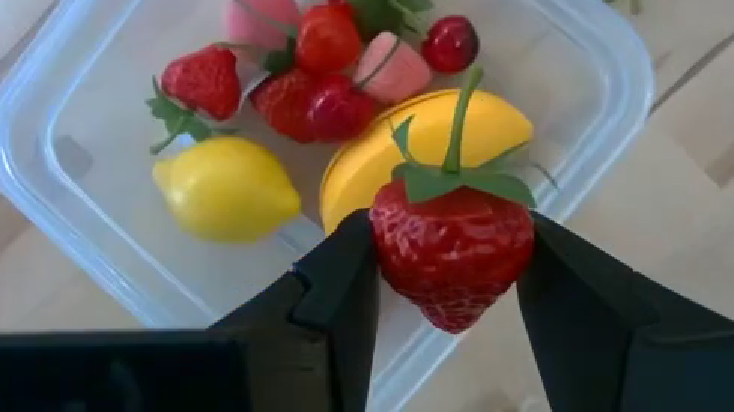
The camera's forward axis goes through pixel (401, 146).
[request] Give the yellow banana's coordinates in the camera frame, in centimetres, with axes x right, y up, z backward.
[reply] (1.0, 0.2, -18.4)
